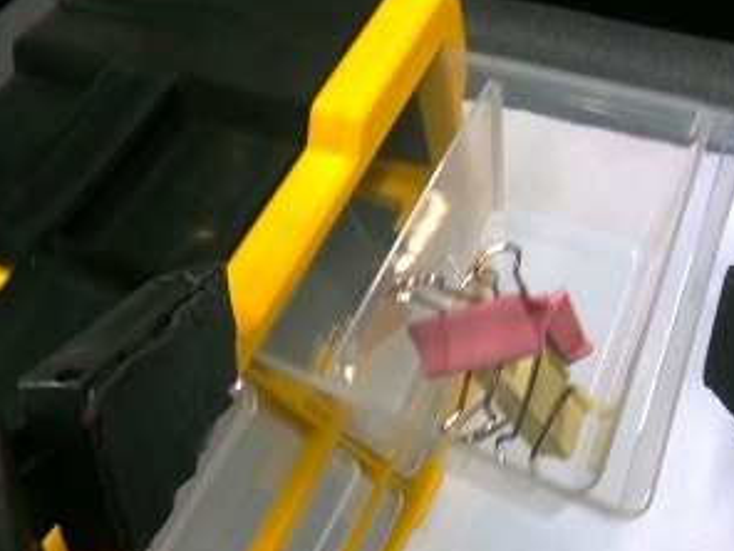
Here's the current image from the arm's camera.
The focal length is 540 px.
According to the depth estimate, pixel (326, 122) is 0.151 m from the camera.
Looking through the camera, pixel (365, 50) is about 0.159 m away.
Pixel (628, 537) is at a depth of 0.344 m.
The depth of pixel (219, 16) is 0.184 m.
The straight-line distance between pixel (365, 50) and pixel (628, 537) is 0.352 m.
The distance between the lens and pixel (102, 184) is 0.162 m.
